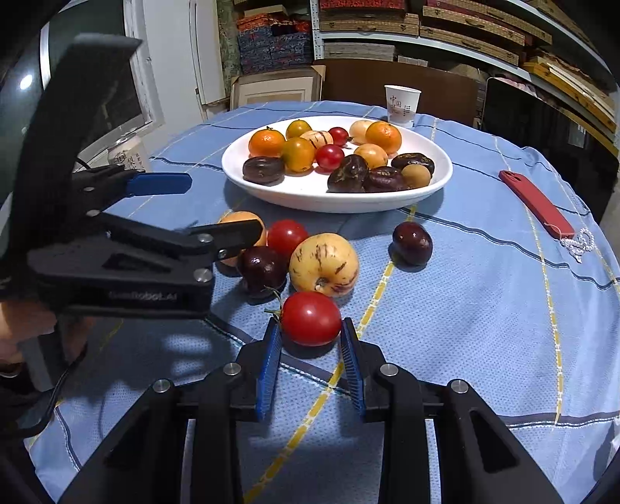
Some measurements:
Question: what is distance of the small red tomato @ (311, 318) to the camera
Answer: About 4.3 inches.

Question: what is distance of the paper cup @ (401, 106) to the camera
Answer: About 13.9 inches.

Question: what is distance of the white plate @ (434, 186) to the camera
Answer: About 6.5 inches.

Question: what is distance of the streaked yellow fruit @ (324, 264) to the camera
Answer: About 5.1 inches.

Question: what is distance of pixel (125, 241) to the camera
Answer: About 3.1 inches.

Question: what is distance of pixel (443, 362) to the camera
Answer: About 4.5 inches.

